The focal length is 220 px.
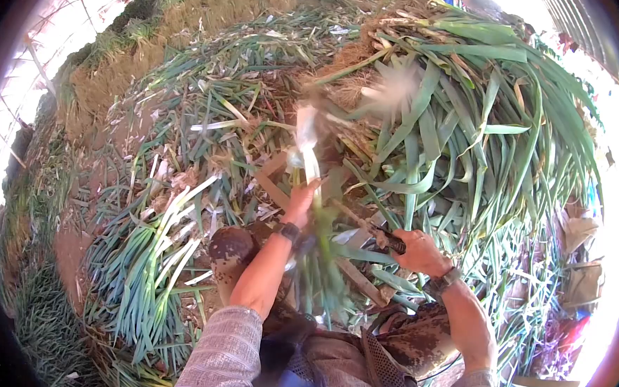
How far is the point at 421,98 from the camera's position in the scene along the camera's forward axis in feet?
1.270

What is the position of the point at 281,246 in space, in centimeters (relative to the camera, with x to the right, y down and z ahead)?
(-5.8, 11.2, 44.3)

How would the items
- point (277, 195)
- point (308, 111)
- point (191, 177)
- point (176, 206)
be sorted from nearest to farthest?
point (308, 111) < point (277, 195) < point (176, 206) < point (191, 177)

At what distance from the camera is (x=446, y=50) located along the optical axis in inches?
14.72

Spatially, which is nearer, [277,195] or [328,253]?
[328,253]

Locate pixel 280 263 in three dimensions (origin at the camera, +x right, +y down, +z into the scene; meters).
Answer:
(-0.058, 0.143, 0.422)

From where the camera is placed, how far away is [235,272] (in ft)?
1.315

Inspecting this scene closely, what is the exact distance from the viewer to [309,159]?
23.01 inches

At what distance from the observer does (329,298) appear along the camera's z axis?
2.609 feet

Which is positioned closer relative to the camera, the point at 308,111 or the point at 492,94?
the point at 492,94

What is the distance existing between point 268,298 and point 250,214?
1.970ft

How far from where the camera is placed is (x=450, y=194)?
1.699 feet

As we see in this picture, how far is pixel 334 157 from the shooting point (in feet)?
3.336

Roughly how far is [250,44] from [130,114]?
1124 millimetres

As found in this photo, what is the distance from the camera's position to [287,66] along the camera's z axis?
127.9cm

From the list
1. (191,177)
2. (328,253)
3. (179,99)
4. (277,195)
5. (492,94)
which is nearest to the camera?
(492,94)

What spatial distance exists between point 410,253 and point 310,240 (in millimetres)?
225

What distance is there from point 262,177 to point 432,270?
1.766 feet

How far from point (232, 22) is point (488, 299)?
2.979 m

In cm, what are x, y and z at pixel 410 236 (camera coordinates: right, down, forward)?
(21.2, 9.1, 41.5)

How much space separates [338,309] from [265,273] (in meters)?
0.547

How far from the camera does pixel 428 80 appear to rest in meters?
0.377

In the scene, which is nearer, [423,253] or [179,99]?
[423,253]
